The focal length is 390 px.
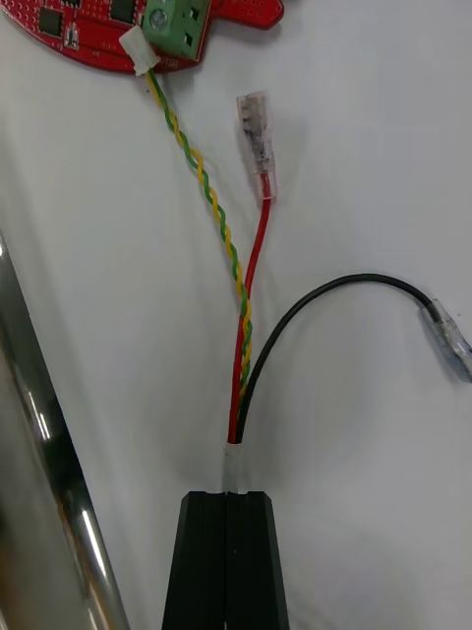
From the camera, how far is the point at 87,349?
0.367 ft

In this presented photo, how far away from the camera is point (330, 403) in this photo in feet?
0.345

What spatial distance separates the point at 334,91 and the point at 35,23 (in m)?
0.076

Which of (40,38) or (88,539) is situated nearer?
(40,38)

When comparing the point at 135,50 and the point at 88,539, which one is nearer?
the point at 135,50

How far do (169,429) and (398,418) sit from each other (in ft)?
0.209

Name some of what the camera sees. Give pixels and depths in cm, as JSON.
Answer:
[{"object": "board", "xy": [177, 25], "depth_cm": 8.1}]

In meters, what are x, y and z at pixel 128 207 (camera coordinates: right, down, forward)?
(-0.026, -0.029, 0.103)

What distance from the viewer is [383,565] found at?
0.111 m

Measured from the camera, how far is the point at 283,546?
0.114m

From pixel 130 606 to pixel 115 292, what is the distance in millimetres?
103

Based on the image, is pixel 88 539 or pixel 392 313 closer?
pixel 392 313

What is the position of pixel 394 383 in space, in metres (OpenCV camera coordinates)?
(0.044, 0.018, 0.102)

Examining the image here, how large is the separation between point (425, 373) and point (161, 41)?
0.331 feet

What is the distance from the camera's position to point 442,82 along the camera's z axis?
0.292 ft

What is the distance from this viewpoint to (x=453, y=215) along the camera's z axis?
3.68 inches

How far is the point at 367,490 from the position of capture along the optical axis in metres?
0.108

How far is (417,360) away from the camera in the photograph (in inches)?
3.95
